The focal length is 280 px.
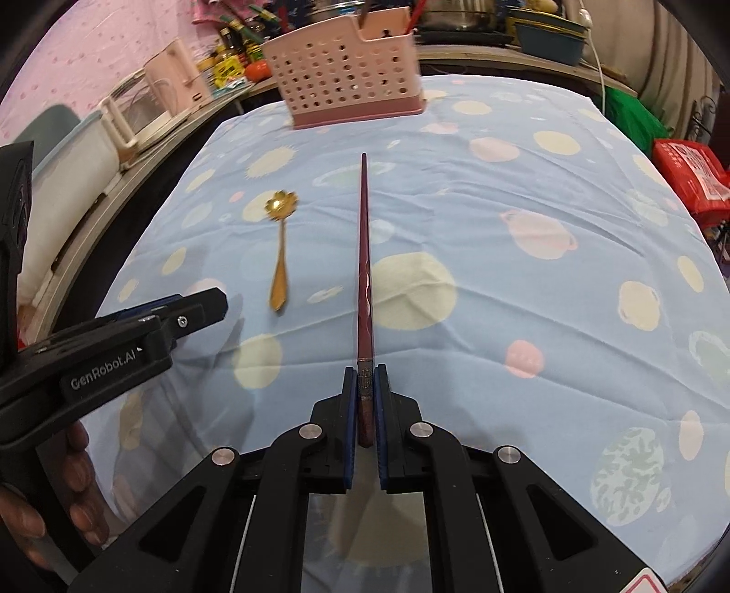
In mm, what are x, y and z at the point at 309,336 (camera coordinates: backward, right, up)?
(-150, -31, -16)

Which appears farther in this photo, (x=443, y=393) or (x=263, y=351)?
(x=263, y=351)

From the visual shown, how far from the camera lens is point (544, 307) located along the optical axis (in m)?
0.12

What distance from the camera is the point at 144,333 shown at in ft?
0.24

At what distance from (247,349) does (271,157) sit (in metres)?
0.25

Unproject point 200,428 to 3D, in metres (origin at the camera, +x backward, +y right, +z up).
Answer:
(-0.133, -0.097, -0.071)

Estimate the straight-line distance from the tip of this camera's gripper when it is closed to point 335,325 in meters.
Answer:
0.04

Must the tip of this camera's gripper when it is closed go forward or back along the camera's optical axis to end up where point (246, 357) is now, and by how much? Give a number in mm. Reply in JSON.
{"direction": "forward", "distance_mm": 22}

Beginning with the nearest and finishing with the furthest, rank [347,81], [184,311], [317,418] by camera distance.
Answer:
[317,418] → [184,311] → [347,81]

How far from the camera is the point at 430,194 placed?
0.19 metres

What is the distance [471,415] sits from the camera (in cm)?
11.0

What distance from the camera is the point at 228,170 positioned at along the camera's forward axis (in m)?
0.31

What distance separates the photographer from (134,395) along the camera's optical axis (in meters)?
0.16

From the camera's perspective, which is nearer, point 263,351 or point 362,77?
point 263,351

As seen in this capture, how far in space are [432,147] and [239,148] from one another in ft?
1.00

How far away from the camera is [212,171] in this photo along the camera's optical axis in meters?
0.34

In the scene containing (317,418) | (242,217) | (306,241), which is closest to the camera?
(317,418)

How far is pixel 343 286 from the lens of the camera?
16.2 centimetres

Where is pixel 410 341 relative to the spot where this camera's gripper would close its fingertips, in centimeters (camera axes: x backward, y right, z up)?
(-0.5, 2.0, 2.0)

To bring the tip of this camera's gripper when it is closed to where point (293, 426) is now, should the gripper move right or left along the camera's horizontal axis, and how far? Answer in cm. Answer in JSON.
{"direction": "left", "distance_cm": 3.7}

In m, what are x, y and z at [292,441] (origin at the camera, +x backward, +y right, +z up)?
(-0.069, -0.020, -0.036)

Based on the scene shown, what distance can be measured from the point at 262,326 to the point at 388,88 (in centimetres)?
29.7

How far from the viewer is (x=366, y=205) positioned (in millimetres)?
193

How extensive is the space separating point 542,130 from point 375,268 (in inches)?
9.97

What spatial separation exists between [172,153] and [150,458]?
70.6 centimetres

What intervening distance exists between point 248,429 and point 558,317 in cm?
17.0

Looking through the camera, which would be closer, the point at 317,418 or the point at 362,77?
the point at 317,418
